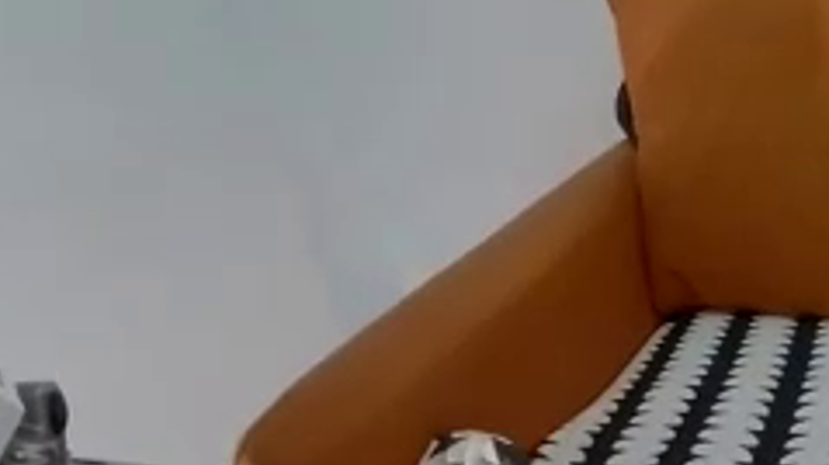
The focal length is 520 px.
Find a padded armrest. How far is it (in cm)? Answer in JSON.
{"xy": [508, 341], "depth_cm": 41.1}
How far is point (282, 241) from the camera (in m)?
1.211
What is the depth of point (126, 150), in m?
0.978
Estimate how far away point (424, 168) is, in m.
1.015
